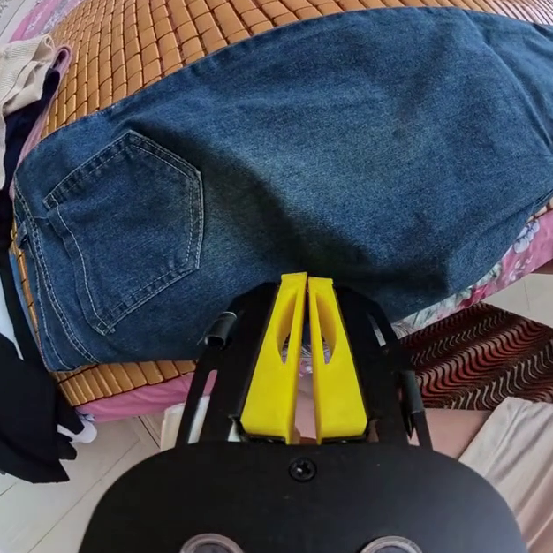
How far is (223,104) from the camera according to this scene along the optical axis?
0.539 feet

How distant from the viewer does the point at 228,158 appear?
0.532ft

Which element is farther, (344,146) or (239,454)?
(344,146)

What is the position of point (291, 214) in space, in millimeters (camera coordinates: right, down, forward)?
(10, -41, 160)

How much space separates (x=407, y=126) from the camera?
149 mm

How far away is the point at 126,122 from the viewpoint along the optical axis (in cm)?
16.9

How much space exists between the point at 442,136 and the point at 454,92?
0.168 ft

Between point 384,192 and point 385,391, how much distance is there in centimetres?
13.4

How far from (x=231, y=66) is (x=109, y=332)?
0.840 ft

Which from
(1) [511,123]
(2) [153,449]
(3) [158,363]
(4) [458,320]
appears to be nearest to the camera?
(1) [511,123]

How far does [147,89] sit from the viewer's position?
0.178m

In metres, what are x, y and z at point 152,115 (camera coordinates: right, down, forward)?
(-0.106, -0.130, 0.167)

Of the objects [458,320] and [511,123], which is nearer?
[511,123]

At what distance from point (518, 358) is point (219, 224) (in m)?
0.463

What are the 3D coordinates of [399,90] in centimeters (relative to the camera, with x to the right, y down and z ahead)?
(9.2, -14.8, 14.7)

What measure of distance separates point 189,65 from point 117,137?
9.1 centimetres

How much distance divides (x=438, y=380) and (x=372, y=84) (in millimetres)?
437

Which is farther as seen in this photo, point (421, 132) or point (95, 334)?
point (95, 334)

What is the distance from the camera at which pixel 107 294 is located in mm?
196

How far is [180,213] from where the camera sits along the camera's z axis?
0.588 feet

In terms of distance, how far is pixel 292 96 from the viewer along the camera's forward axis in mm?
157

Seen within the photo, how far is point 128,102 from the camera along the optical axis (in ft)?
0.591

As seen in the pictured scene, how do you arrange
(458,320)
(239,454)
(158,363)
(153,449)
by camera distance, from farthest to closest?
(153,449) > (458,320) > (158,363) > (239,454)
